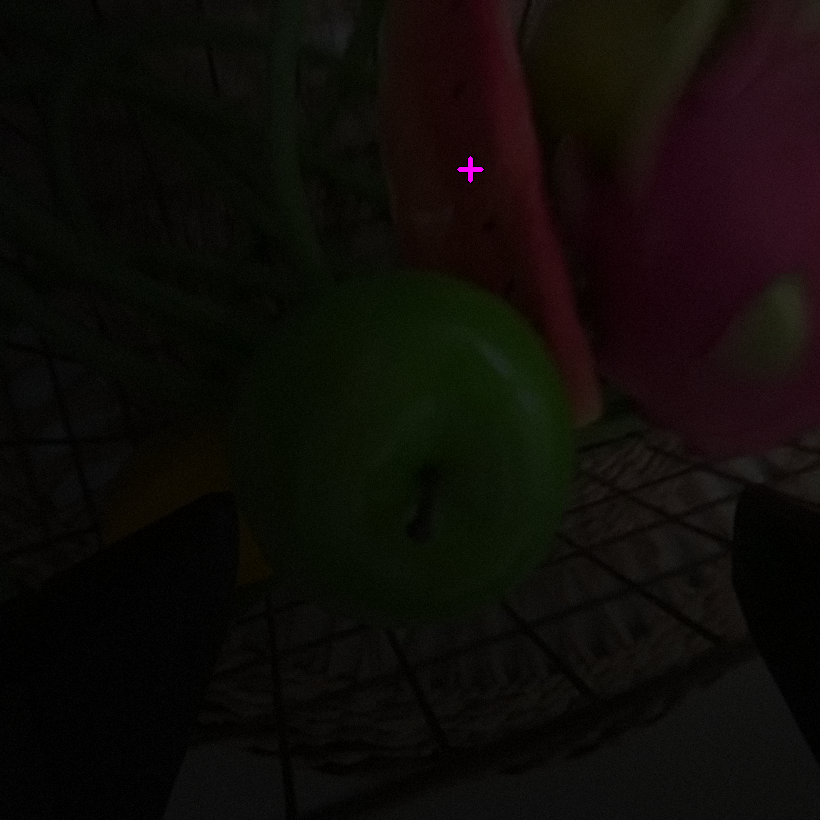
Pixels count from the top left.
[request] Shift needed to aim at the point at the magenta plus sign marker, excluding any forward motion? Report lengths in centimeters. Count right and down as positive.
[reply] -0.1, -4.5
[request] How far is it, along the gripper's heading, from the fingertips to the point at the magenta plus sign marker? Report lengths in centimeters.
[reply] 10.2
